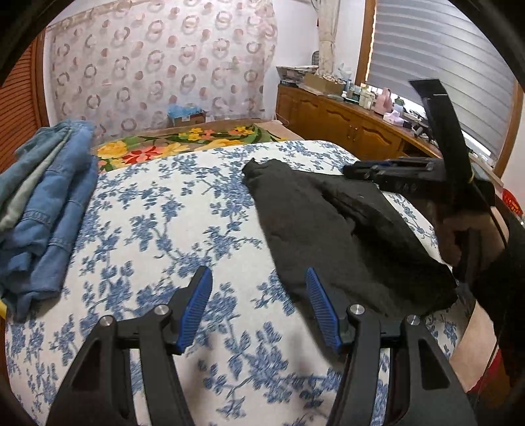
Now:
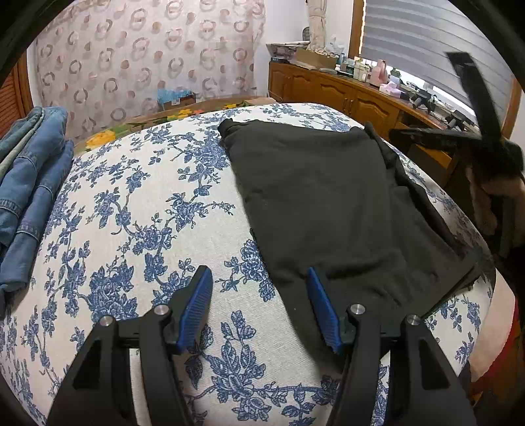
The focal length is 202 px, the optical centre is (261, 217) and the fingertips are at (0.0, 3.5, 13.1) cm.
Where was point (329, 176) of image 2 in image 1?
[336, 218]
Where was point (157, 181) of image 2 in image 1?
[191, 212]
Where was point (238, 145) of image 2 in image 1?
[262, 189]
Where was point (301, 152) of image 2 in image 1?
[315, 197]
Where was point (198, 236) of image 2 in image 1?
[235, 265]
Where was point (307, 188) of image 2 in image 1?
[318, 228]
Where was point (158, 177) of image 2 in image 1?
[192, 209]
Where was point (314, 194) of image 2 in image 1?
[324, 236]
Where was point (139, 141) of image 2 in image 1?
[167, 169]
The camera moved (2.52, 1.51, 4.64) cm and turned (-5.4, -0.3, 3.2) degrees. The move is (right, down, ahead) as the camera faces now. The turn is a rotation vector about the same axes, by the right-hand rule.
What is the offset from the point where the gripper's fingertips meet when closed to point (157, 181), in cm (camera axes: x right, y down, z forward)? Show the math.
Same point in image 1: (191, 212)
Lens distortion: too large to triangulate
Depth by eye ≈ 18.9 cm
Right of the camera ≈ -10.9 cm
Down from the camera ≈ -3.8 cm
From the fingertips = (right, down, depth) − fingertips = (-10.9, -3.8, 18.9) − (0.0, 3.5, 13.1) = (-10.9, -7.3, 5.8) cm
Is that point where the fingertips would close? no
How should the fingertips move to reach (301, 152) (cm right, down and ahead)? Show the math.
Same point in image 1: (315, 197)
Lens distortion: too large to triangulate
Depth by eye ≈ 20.5 cm
Right of the camera ≈ 4.3 cm
Down from the camera ≈ -7.0 cm
From the fingertips = (right, down, depth) − fingertips = (4.3, -7.0, 20.5) − (0.0, 3.5, 13.1) = (4.3, -10.5, 7.4) cm
Is that point where the fingertips would close? no
